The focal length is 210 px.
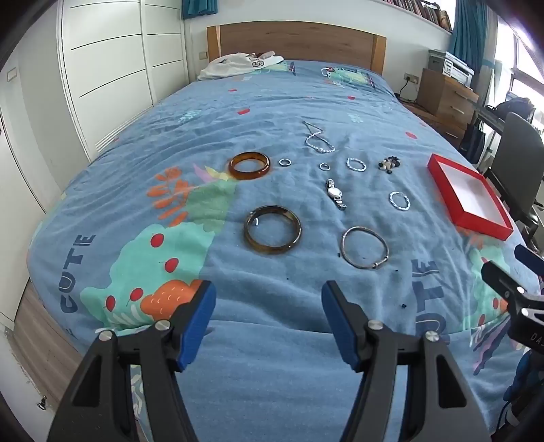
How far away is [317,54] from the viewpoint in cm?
126.9

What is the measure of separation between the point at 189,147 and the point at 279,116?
0.256 metres

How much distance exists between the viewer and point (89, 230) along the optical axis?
0.911 ft

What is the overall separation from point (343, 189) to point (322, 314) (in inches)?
8.13

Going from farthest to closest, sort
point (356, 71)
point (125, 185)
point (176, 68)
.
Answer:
point (176, 68) > point (356, 71) > point (125, 185)

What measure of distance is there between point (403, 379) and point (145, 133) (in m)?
0.806

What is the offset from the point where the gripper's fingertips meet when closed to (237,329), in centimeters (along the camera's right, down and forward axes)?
(-2.9, 5.7, 4.3)

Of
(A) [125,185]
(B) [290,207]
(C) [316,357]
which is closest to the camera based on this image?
(C) [316,357]

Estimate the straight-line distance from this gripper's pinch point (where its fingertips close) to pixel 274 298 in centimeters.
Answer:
8.7

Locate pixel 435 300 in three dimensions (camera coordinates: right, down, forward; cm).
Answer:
(21.8, 9.4, 19.9)

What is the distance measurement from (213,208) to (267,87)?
814 mm

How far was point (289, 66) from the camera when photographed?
1.135 meters

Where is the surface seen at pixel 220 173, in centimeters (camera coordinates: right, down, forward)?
(-8.5, -9.7, 34.9)

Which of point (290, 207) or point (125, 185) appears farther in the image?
point (125, 185)

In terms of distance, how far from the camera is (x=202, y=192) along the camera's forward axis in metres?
0.318

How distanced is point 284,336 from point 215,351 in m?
0.067

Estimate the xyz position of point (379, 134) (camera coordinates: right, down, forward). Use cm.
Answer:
(30.7, -26.3, 48.1)

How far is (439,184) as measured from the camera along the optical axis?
33.0 centimetres

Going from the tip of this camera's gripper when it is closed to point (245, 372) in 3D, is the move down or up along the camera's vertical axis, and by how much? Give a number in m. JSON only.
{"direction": "down", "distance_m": 0.079}

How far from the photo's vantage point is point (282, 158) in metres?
0.371

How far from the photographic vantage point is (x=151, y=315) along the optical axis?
7.54 inches

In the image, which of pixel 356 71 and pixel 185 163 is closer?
pixel 185 163

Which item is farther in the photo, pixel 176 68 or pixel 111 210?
pixel 176 68

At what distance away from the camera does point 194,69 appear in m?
1.511

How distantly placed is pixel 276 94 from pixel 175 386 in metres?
0.871

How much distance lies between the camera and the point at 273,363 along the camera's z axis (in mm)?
154

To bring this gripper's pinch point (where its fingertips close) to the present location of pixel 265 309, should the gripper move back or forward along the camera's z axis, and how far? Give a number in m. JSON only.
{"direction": "forward", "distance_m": 0.074}
